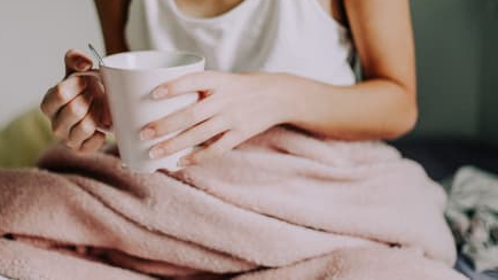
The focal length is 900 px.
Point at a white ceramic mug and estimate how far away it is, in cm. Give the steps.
Location: (140, 102)
Edges: (139, 171), (147, 51)
Size in pixels = sqrt((147 - 139)^2 + (171 - 51)^2) = 120 px
Physical size ≈ 10.8 cm
Depth = focal length * physical size / size in pixels = 900 * 10.8 / 120 = 81.0 cm
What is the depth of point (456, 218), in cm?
110.5
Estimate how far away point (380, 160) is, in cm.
105.9
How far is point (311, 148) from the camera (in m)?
0.999
